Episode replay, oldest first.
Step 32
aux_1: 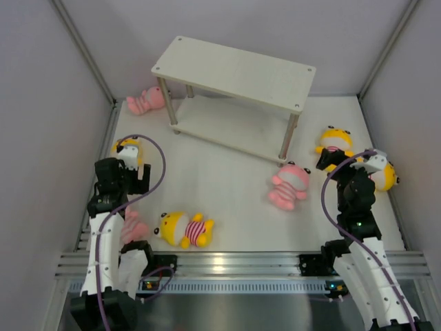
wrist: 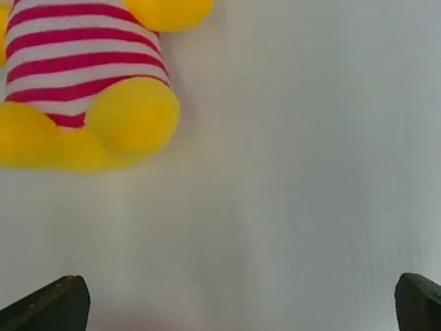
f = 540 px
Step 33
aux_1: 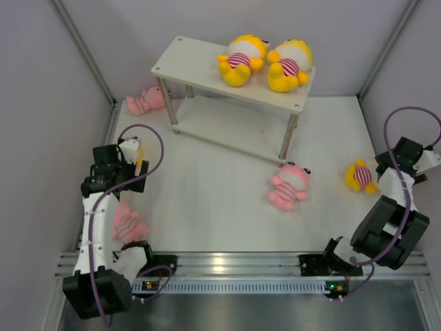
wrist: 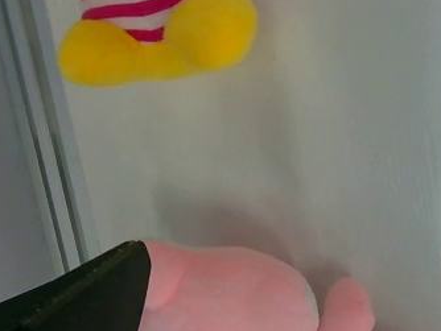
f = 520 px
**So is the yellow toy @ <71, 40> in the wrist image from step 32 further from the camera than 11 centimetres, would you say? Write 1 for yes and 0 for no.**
1

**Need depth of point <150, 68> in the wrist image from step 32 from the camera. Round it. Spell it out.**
twenty-five centimetres

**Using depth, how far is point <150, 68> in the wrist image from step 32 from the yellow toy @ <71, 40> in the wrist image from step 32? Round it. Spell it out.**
four centimetres

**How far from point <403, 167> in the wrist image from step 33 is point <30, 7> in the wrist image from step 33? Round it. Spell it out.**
twenty-six centimetres

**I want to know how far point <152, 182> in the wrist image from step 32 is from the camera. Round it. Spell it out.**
thirty centimetres

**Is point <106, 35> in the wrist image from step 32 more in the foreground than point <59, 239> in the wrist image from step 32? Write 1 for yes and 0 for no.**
1

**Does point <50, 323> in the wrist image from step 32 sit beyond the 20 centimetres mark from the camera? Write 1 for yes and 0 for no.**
0

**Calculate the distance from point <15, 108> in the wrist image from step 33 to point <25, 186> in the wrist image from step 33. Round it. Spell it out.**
six centimetres

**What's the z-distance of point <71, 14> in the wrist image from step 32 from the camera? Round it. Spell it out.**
twenty-four centimetres

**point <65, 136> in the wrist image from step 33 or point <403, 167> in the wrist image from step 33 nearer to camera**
point <403, 167> in the wrist image from step 33

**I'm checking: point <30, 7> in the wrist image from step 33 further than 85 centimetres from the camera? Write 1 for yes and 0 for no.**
0

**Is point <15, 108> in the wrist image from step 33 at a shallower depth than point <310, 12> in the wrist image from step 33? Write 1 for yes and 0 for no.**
0

